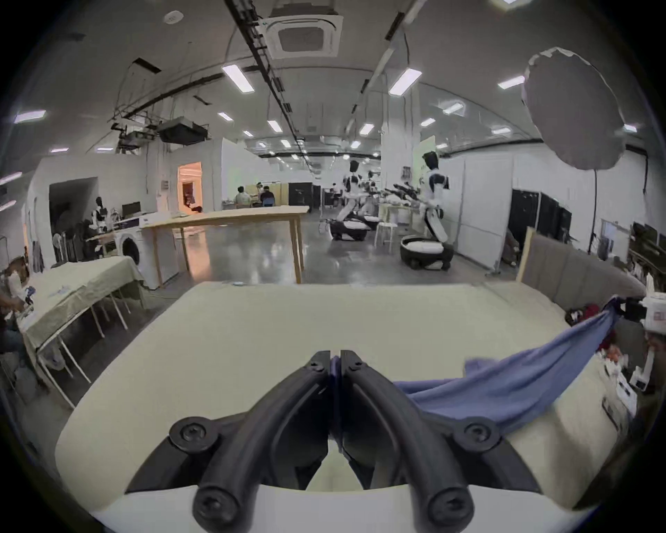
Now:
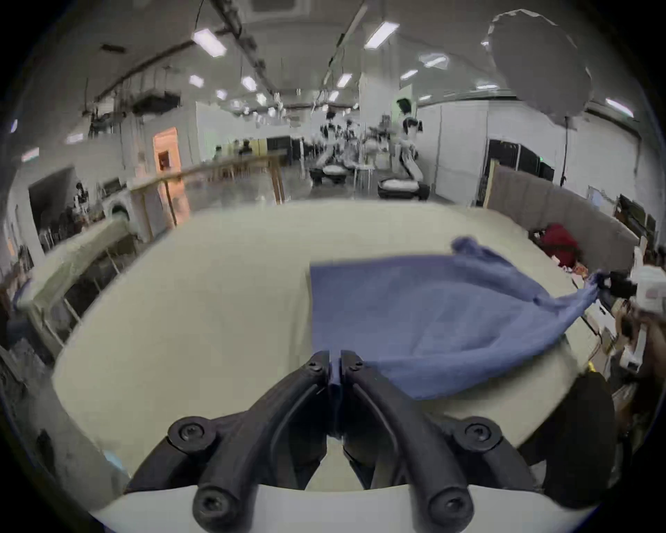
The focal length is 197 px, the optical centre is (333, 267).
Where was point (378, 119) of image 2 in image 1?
[399, 170]
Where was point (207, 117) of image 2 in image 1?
[232, 156]
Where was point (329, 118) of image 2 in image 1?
[352, 171]
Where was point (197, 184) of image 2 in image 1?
[215, 226]
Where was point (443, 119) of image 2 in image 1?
[466, 171]
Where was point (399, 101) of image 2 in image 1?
[425, 155]
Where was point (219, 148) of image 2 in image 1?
[241, 188]
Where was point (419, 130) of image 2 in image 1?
[446, 188]
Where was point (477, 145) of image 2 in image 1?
[501, 200]
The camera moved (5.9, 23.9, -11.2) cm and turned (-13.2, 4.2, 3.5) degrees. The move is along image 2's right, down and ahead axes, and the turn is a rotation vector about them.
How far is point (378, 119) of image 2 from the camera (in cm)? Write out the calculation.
Match in image 1: (399, 170)
Lens distortion: too large to triangulate
Depth ≈ 449.9 cm
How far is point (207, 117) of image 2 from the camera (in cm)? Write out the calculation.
Match in image 1: (232, 156)
Lens distortion: too large to triangulate
Depth ≈ 448.5 cm
